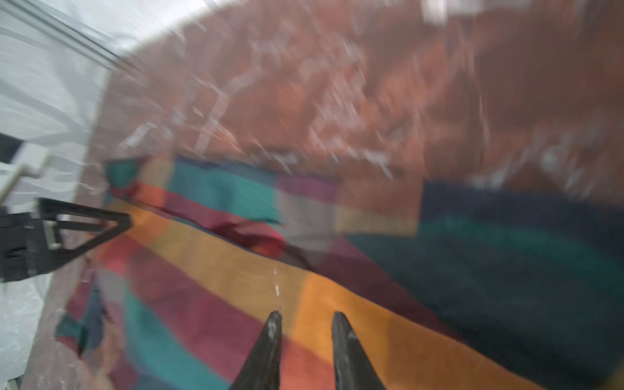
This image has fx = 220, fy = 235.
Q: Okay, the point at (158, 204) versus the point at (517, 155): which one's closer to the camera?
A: the point at (517, 155)
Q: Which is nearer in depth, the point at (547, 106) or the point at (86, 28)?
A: the point at (547, 106)
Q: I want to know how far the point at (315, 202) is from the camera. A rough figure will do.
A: 16cm
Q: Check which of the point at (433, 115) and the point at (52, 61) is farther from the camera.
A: the point at (52, 61)
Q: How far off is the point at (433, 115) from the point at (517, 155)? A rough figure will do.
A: 5cm
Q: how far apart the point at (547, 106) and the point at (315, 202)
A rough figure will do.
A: 14cm
